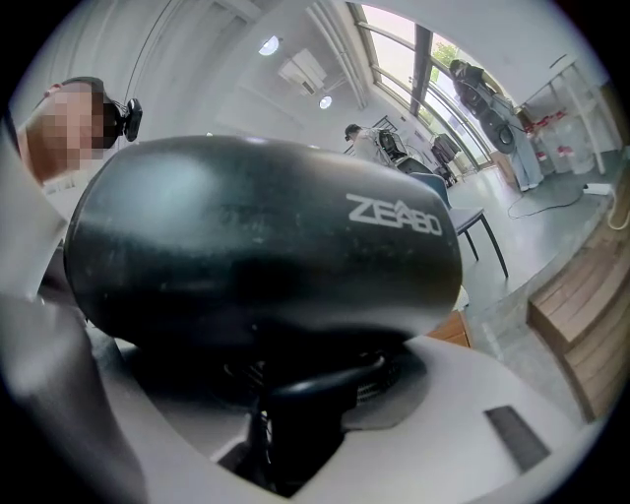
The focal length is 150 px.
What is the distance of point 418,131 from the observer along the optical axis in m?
3.393

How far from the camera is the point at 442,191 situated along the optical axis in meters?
0.828

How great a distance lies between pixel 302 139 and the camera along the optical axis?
581.9cm

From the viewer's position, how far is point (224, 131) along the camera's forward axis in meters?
3.763

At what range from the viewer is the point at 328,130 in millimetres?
5311
